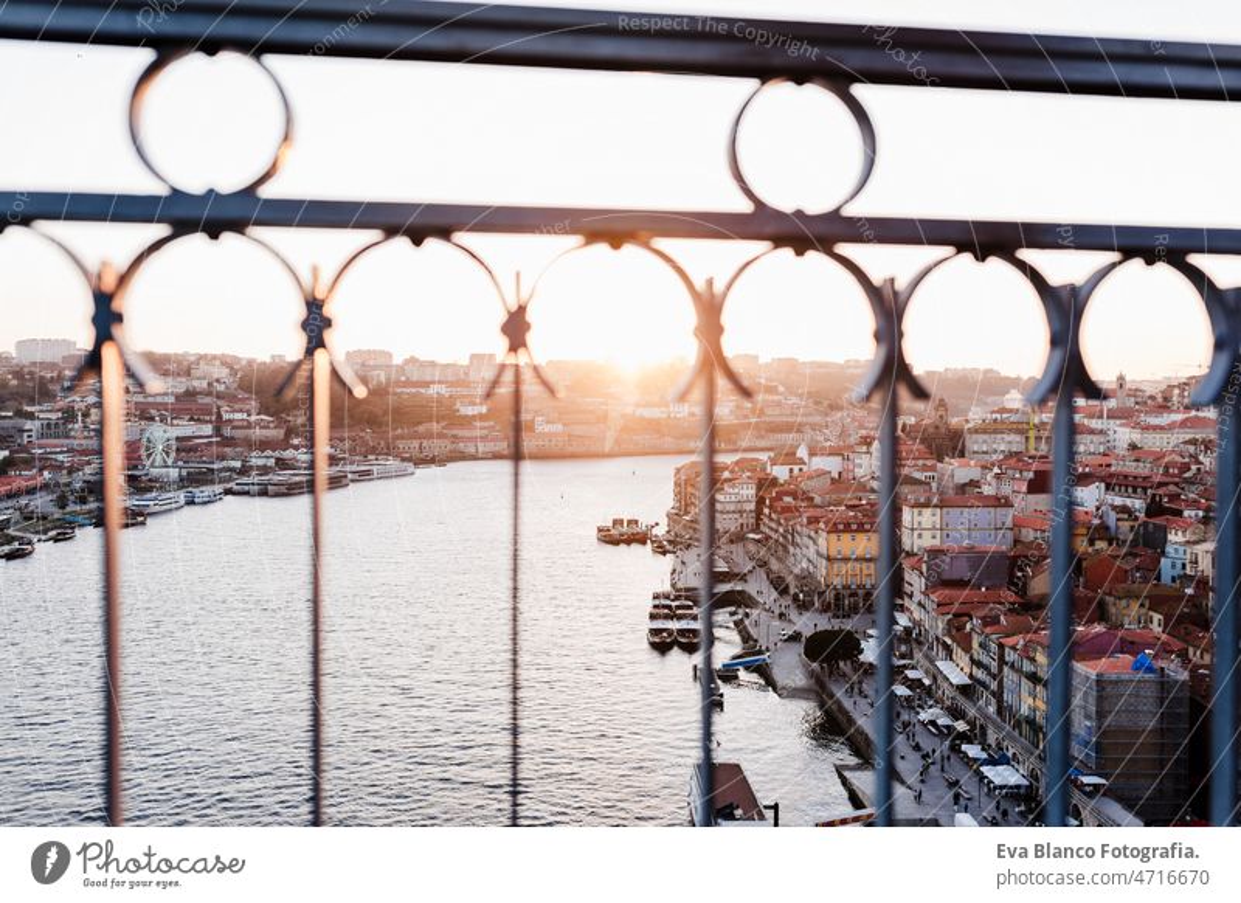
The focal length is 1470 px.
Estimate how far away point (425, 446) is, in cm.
129.5
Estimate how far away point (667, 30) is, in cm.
94.1
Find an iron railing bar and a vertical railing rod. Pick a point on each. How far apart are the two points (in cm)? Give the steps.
Iron railing bar: at (114, 573), depth ~ 98.9 cm
Vertical railing rod: at (708, 591), depth ~ 102.0 cm
Offset in the image plane ~ 40.2 cm
Depth offset = 102.0 - 98.9 = 3.1 cm
Total distance = sqrt(offset in the image plane**2 + depth offset**2) = sqrt(40.2**2 + 3.1**2) = 40.3 cm
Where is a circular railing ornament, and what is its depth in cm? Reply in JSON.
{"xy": [160, 70], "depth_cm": 92.2}
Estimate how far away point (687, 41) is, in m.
0.942
